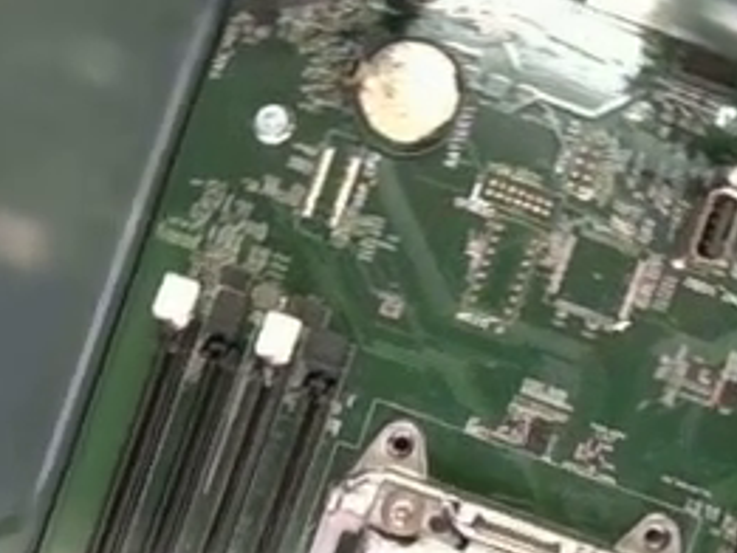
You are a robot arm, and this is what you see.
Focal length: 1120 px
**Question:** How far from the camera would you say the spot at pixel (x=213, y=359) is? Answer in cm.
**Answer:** Close to 22.3 cm.

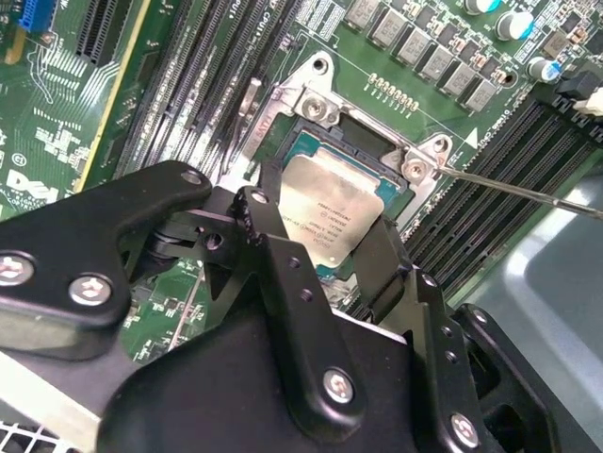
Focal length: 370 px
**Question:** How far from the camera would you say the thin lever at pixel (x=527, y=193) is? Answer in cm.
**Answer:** Close to 11.1 cm.

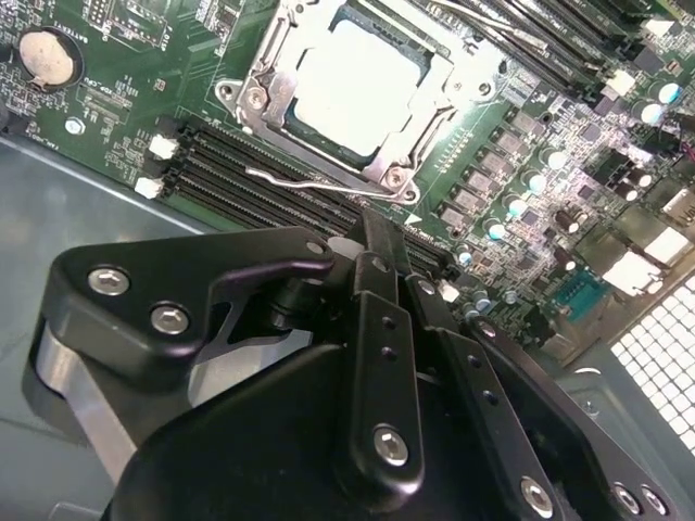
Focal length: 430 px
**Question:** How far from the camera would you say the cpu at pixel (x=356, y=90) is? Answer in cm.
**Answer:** Close to 17.8 cm.

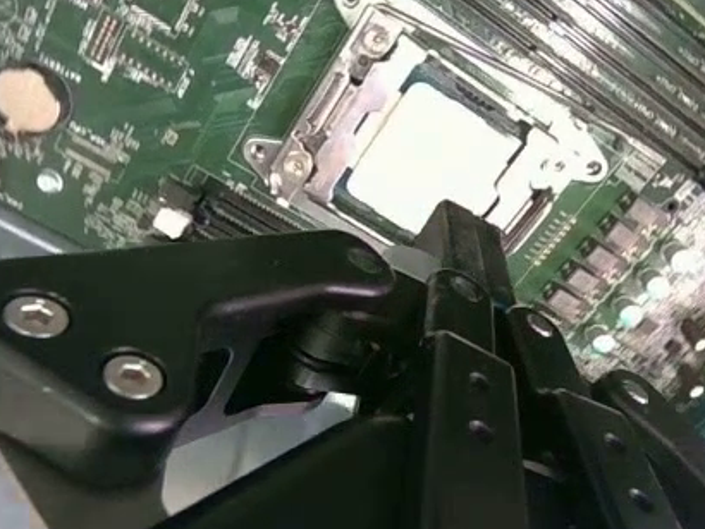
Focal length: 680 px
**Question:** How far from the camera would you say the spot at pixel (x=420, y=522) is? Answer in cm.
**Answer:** Close to 6.6 cm.

